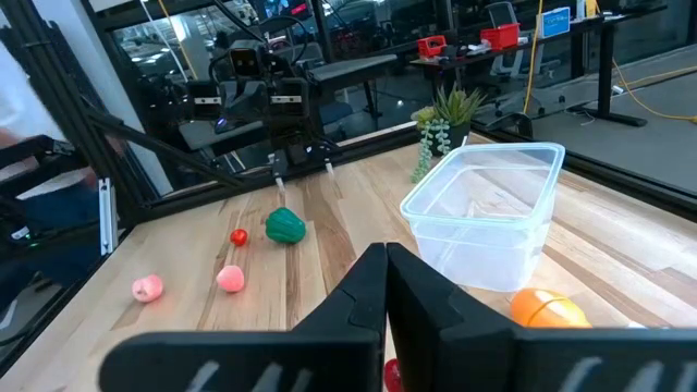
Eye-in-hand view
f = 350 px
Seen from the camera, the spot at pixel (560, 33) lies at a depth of 2.8 meters.
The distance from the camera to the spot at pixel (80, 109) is 0.6 meters.
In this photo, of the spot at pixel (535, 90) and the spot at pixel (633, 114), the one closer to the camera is the spot at pixel (633, 114).
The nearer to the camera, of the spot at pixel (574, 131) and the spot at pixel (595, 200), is the spot at pixel (595, 200).
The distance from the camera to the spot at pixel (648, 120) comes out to 2.7 meters.
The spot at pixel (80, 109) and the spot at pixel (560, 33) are 3.3 meters apart.
